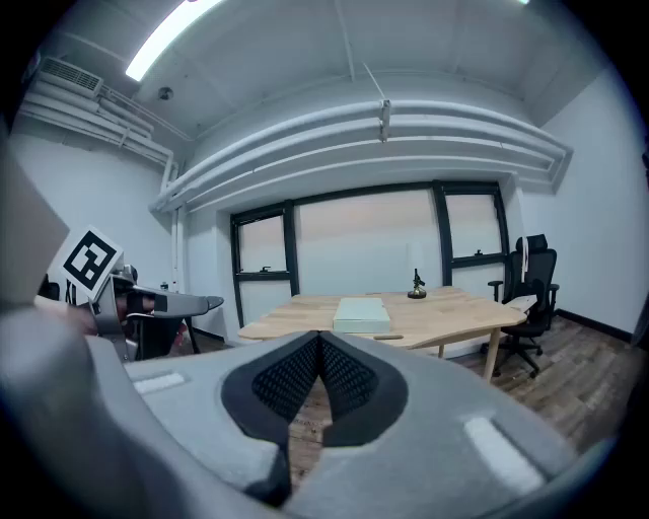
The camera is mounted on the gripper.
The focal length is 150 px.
[request] Checking: how far is the spot at pixel column 270, row 191 from my camera right now? No need to be exact. Tell me briefly.
[reply] Somewhere near 5 feet.
[request] Distance from camera: which is greater, the spot at pixel column 221, row 227 or the spot at pixel column 434, row 205? Tell me briefly.
[reply] The spot at pixel column 221, row 227.
[request] Distance from camera: which is greater, the spot at pixel column 393, row 219 or the spot at pixel column 271, row 295? Tell me briefly.
[reply] The spot at pixel column 271, row 295 is the farther one.
[request] For the spot at pixel column 258, row 237 and the spot at pixel column 386, row 284, whose distance to the camera is larger? Tell me briefly.
[reply] The spot at pixel column 258, row 237 lies farther out.
